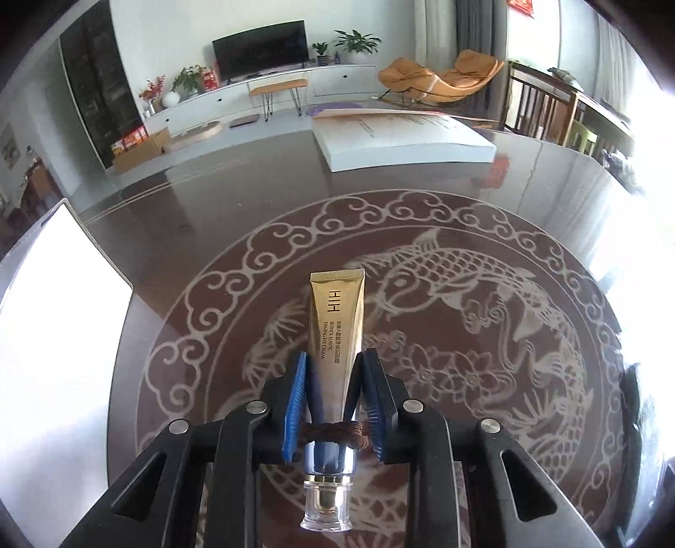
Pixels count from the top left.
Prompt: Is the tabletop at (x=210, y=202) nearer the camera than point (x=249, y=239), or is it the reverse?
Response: Point (x=249, y=239).

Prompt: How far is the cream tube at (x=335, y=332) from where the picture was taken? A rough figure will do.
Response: 121 mm.

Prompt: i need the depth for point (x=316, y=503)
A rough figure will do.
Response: 76 mm.

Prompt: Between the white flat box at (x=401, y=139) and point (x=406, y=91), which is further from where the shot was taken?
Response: Point (x=406, y=91).

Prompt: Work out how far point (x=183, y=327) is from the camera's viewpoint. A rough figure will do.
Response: 154 mm.

